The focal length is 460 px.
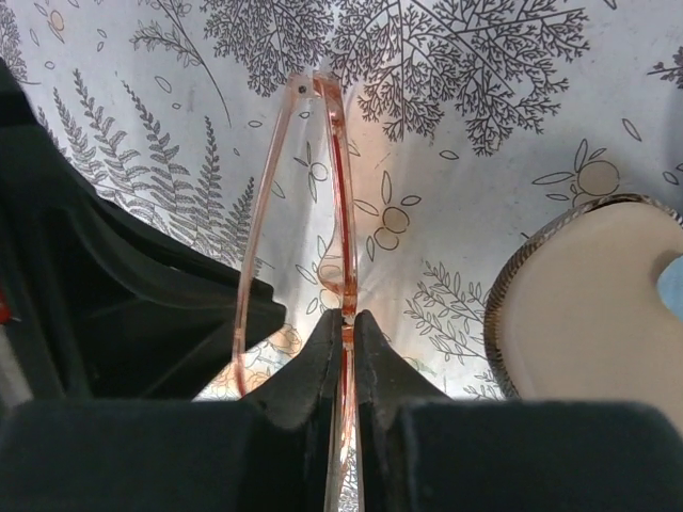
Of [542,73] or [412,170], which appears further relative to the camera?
[412,170]

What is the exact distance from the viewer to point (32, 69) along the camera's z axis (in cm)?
21.1

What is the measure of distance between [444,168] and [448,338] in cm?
6.1

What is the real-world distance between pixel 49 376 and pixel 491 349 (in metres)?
0.095

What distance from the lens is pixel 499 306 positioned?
0.326 ft

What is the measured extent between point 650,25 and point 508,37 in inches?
1.24

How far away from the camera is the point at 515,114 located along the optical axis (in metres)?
0.125

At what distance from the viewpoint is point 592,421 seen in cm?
3.2

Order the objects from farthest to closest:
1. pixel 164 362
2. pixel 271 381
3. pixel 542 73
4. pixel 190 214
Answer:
pixel 190 214
pixel 164 362
pixel 542 73
pixel 271 381

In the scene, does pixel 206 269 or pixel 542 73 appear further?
pixel 206 269

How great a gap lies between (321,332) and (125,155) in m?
0.139

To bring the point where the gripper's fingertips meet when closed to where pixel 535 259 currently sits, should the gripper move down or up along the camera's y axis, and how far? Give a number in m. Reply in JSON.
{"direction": "up", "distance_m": 0.019}

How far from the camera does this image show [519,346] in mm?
99

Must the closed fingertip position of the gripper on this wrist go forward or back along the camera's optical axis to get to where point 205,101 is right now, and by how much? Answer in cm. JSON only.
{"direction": "forward", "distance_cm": 2.3}

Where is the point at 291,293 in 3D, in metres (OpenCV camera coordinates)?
(-0.020, 0.016, 0.190)

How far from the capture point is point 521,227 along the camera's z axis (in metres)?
0.136

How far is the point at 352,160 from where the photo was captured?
15.3 centimetres

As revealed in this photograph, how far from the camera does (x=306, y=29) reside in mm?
143

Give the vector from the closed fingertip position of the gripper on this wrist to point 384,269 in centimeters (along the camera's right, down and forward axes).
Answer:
(1.3, -1.5, 1.5)

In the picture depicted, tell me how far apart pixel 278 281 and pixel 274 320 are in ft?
0.077

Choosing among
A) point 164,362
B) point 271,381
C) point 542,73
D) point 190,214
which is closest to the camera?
point 271,381

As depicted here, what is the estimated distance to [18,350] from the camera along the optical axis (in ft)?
0.303

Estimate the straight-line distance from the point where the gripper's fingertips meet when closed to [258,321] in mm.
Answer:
36

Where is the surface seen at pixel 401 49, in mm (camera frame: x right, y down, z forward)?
(17, -59, 132)

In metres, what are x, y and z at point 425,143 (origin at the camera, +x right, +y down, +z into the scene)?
(0.025, -0.034, 0.140)

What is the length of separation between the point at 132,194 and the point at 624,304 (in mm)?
198
